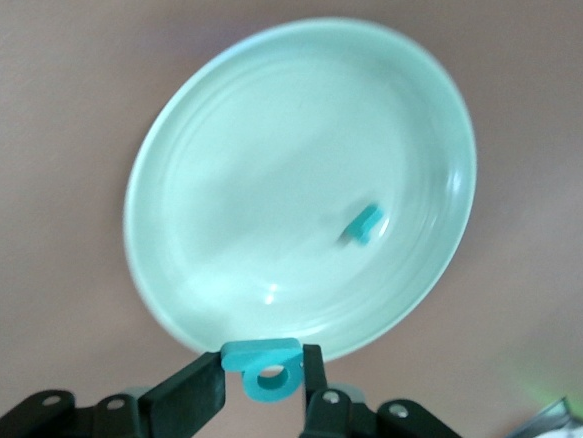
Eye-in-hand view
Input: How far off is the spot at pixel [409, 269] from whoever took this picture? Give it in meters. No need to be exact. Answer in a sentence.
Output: Seen from the camera, the spot at pixel [409, 269] lies at a depth of 0.26 m.
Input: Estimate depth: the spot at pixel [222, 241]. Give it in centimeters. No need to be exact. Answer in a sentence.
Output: The spot at pixel [222, 241] has a depth from the camera of 22 cm.
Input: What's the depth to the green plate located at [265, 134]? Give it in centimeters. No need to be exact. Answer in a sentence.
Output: Looking through the camera, the green plate located at [265, 134] is about 20 cm away.
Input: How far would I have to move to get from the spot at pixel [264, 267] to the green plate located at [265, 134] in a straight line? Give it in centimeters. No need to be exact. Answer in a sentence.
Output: The spot at pixel [264, 267] and the green plate located at [265, 134] sit about 8 cm from each other.
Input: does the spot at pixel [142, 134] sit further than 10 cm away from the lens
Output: yes
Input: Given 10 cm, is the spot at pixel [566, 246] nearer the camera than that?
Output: no
